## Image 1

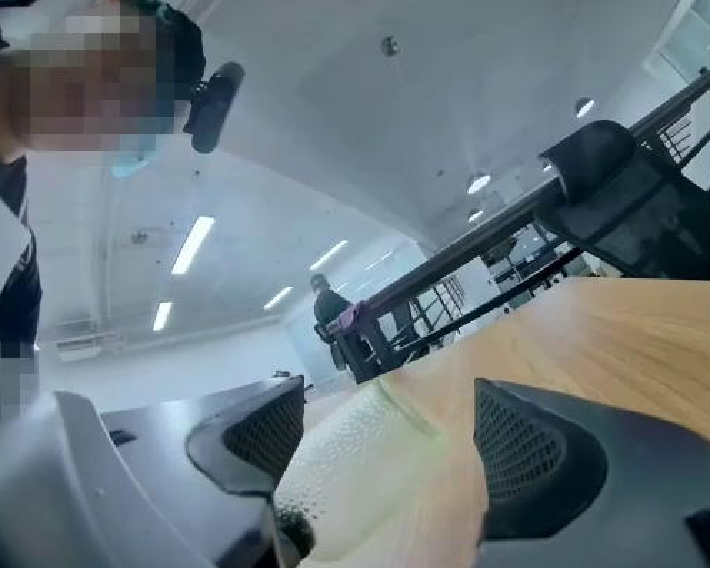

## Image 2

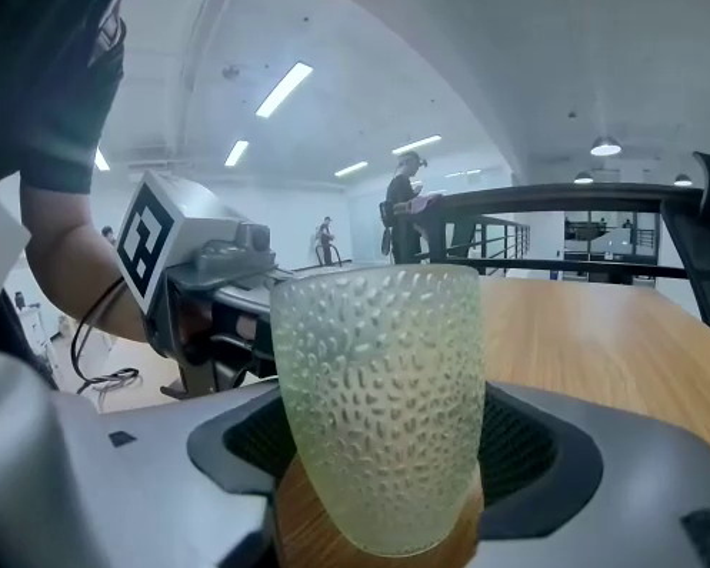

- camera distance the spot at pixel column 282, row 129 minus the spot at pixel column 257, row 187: -1.5 metres
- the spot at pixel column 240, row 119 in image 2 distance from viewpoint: 3.4 metres
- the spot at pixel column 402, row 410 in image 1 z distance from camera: 0.4 metres
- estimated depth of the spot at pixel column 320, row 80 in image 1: 1.9 metres
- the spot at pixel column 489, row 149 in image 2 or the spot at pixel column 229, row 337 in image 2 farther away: the spot at pixel column 489, row 149 in image 2
